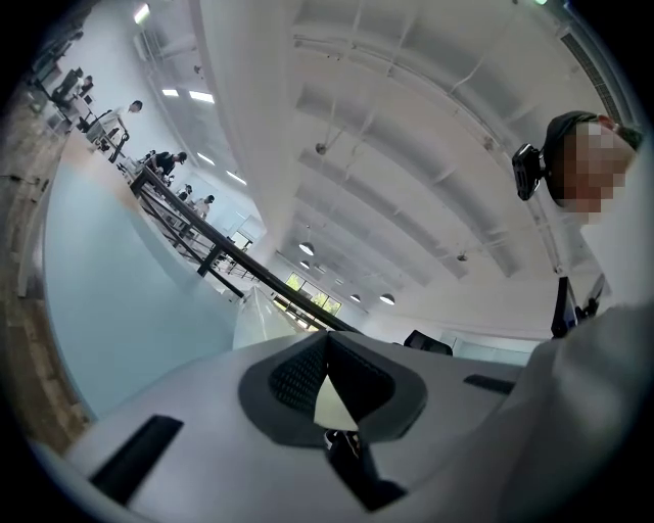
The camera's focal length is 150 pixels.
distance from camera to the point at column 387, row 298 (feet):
13.5
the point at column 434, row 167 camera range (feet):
6.1
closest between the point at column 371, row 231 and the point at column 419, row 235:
point at column 419, row 235
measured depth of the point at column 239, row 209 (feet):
15.9
